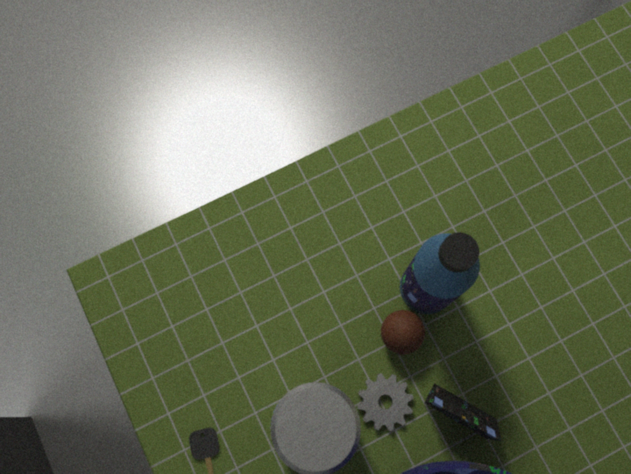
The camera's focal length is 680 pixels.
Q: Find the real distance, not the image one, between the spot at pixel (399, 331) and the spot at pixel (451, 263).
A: Around 13.1 cm
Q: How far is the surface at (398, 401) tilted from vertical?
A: Around 90°
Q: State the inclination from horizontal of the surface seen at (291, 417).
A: Around 0°
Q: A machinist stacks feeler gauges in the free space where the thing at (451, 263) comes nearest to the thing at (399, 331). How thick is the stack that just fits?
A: Around 0.7 cm
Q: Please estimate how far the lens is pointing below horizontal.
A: Around 76°
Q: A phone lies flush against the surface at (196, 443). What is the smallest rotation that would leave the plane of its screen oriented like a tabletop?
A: Around 0°
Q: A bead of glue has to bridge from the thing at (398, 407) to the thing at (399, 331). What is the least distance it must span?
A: Around 2.1 cm
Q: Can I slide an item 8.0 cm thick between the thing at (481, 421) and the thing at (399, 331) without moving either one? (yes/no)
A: No
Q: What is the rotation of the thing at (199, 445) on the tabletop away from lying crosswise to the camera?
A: Around 76°
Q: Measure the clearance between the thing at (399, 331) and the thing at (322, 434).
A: Around 6.4 cm
